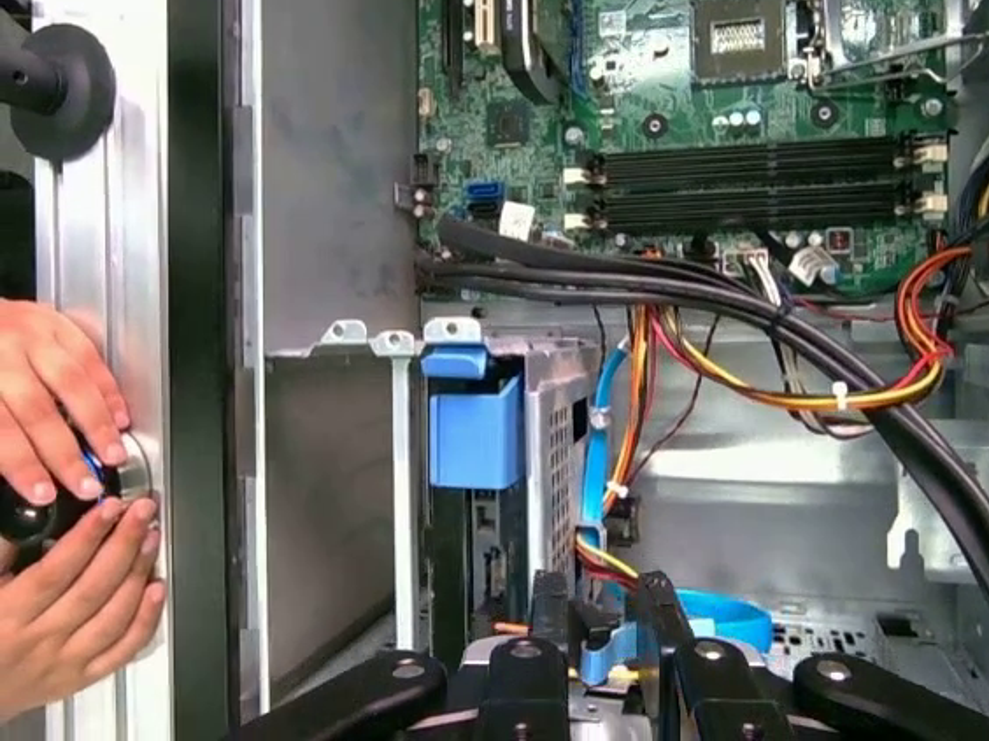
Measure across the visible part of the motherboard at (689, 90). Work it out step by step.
True span ≈ 24.4 cm
Endpoints: (420, 82), (949, 98)
Span in the image = √((949 − 420)² + (98 − 82)²) = 529 px
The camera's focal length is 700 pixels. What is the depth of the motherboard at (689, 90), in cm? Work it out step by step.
Distance = focal length × true span / span in the image = 700 × 24.4 / 529 = 32.3 cm
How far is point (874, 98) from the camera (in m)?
0.299
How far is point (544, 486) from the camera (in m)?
0.207
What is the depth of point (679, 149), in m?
0.316
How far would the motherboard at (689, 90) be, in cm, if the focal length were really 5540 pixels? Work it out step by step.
Distance = focal length × true span / span in the image = 5540 × 24.4 / 529 = 255.5 cm
